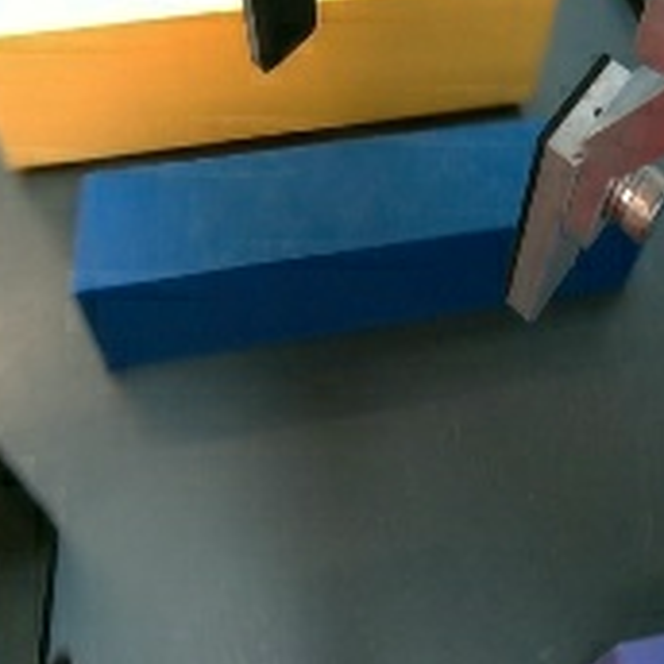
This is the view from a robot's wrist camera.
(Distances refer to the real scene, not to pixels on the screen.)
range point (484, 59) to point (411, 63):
3 centimetres
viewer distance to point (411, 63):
25 centimetres
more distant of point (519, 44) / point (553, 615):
Point (519, 44)
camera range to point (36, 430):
21 centimetres
